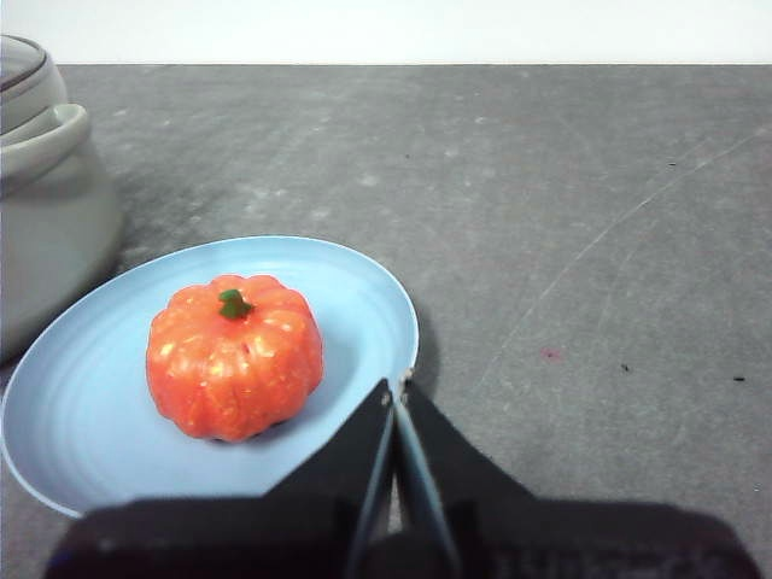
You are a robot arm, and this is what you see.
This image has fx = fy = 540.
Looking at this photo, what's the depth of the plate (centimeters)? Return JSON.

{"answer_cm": 27.3}

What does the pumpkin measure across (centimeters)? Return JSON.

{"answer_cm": 7.6}

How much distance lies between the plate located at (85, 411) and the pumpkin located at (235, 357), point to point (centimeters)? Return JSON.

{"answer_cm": 10.5}

